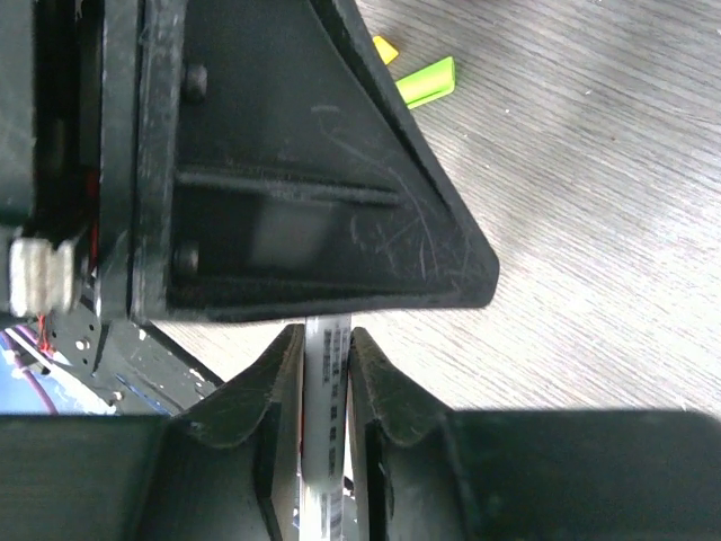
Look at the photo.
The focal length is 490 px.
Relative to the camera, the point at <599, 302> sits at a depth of 23.4 centimetres.
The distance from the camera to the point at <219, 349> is 34.9 centimetres.
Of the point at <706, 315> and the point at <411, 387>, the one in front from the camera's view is the point at <411, 387>.
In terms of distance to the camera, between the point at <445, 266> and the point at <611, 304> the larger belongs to the point at <611, 304>.
